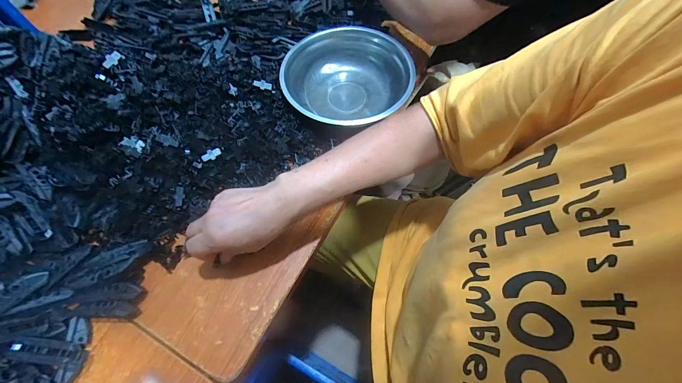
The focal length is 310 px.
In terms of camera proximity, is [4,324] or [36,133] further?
[36,133]

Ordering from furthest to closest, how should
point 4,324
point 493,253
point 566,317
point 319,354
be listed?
point 319,354
point 4,324
point 493,253
point 566,317

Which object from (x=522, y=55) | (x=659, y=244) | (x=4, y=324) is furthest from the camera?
(x=4, y=324)

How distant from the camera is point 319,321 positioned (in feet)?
2.896

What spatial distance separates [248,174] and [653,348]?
41.8 centimetres

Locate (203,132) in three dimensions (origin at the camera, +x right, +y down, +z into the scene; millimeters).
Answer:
(-195, -84, 435)

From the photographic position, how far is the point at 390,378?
0.432 meters

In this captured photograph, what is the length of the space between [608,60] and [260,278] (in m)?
0.391

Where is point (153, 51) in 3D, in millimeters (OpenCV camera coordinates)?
(-335, -251, 548)

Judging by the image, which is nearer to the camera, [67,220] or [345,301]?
[67,220]

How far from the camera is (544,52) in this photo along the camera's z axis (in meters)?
0.253

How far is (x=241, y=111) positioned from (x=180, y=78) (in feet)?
0.347

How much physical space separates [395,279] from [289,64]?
39.2cm

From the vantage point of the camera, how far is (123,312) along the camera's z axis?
0.366 meters

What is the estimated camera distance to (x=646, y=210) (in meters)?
0.170

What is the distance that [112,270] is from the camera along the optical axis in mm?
359

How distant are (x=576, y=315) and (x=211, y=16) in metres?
0.695

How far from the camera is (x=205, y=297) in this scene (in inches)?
15.09

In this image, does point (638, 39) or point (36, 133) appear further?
point (36, 133)

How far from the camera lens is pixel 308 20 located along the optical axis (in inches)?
23.39

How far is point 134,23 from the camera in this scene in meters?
0.581

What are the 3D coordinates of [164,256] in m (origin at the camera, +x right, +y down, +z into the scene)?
(-0.231, 0.085, 0.400)

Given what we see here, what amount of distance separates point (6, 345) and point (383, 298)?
1.498 ft
